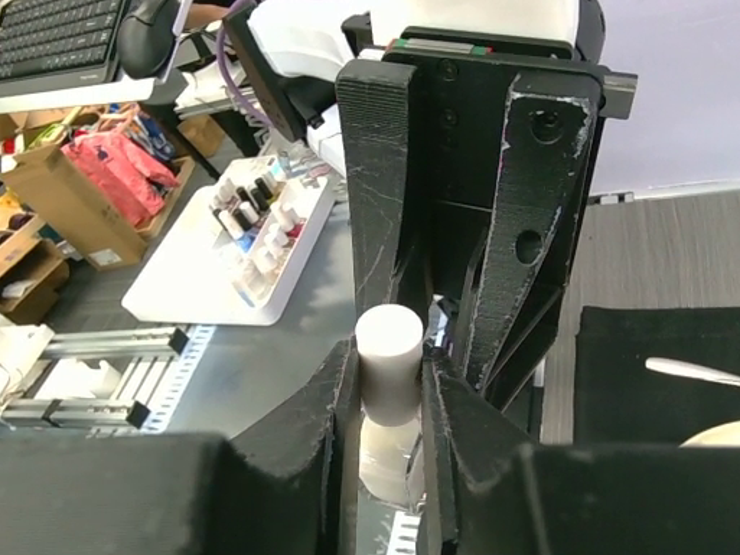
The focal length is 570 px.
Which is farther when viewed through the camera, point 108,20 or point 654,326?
point 108,20

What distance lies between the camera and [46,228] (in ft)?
8.023

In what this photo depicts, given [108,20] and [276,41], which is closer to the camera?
[276,41]

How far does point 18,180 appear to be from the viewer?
2.221 metres

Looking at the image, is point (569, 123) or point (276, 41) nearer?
point (569, 123)

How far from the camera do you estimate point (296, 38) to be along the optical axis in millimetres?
412

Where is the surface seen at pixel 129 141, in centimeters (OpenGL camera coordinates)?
(-103.4, 58.4, -250.2)

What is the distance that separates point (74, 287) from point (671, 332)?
8.295ft

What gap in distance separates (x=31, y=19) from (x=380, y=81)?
2.579 ft

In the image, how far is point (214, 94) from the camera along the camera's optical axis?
131.4 cm

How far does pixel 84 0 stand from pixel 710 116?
74.5 centimetres

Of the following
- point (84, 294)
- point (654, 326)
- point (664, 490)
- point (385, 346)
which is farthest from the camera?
point (84, 294)

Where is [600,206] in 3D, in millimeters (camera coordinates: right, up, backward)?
(289, 88, -689)

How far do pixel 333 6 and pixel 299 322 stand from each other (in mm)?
453

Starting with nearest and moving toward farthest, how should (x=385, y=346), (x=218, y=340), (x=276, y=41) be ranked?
(x=385, y=346)
(x=276, y=41)
(x=218, y=340)

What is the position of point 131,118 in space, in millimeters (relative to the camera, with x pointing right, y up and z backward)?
(-1038, 693, -2539)

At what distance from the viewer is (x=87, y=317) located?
2.310m

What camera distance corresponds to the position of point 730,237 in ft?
1.922

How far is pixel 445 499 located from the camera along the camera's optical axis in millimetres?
64

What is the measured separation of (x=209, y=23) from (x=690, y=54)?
1.793 ft

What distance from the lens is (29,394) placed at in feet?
2.803

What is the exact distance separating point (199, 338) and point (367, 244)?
68.6 cm

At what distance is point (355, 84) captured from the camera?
0.153 meters
